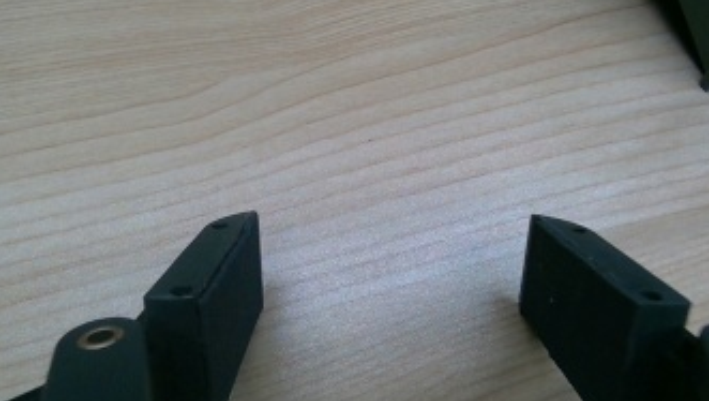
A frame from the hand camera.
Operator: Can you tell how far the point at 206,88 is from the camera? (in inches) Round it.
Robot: 6
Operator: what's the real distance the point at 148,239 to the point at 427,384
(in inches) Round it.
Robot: 3
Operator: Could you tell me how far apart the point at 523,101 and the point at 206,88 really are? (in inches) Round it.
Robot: 4
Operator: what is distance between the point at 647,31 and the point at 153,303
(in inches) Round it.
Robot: 7
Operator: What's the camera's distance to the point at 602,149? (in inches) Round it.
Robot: 5
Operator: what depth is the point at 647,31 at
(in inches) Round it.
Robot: 6
